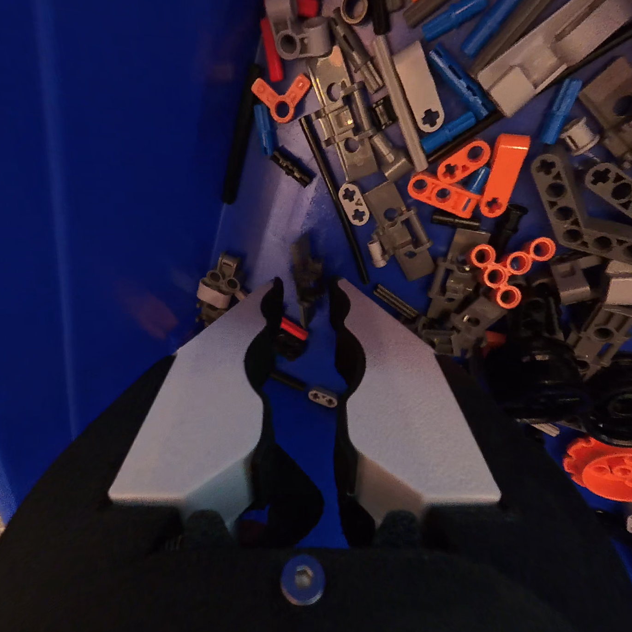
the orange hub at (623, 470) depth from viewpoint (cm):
16
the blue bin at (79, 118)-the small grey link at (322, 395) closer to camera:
blue bin
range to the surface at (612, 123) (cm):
11
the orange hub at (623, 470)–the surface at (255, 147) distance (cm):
20
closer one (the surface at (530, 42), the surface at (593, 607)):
surface at (593, 607)
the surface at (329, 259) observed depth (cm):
15
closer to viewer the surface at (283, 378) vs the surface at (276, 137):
surface at (276, 137)
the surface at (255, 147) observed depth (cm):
14
